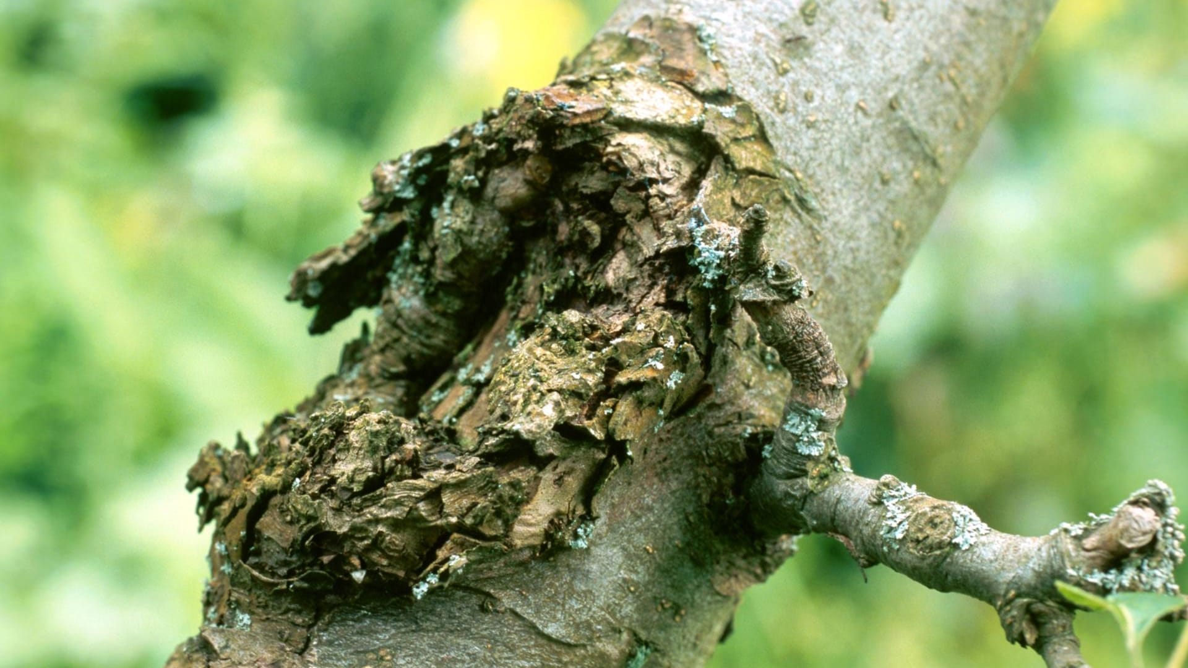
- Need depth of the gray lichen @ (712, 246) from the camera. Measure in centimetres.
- Around 27.1 cm.
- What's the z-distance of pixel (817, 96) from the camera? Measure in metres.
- Close to 0.316 m.
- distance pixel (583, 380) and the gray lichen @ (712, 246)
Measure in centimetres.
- They're about 3.6 cm apart.
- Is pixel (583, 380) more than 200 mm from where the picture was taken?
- Yes
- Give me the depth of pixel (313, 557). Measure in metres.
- 0.270 m, roughly.
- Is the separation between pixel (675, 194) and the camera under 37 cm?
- Yes
